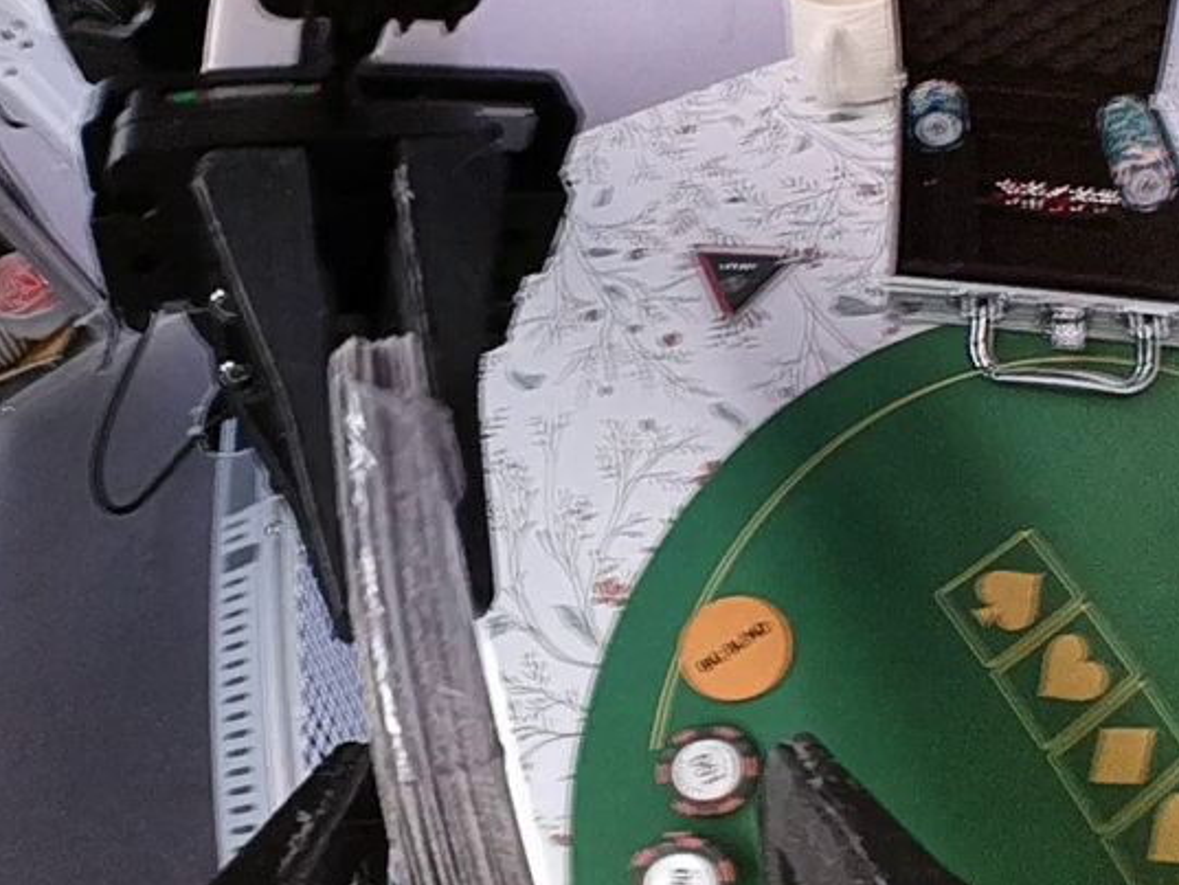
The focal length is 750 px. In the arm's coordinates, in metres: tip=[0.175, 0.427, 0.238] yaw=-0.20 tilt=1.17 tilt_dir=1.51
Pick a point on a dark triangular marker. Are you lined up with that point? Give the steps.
Dark triangular marker: at (738, 275)
Spot straight below the gripper: (573, 775)
Offset right in the picture ≈ 0.041 m
Offset up in the picture ≈ 0.327 m
Picture right, in the arm's axes = (cos(yaw), sin(yaw)) = (cos(-0.20), sin(-0.20)) = (0.980, -0.199)
Picture up, in the arm's axes = (-sin(yaw), cos(yaw)) = (0.199, 0.980)
Move = offset right × picture right + offset up × picture up = 0.041 × (0.980, -0.199) + 0.327 × (0.199, 0.980) = (0.105, 0.312) m
Goal = tip + move = (0.175, 0.427) + (0.105, 0.312) = (0.280, 0.739) m
Distance to move = √(0.105² + 0.312²) = 0.329 m
Lined up (within 0.02 m)? 0.329 ≥ 0.02, so no
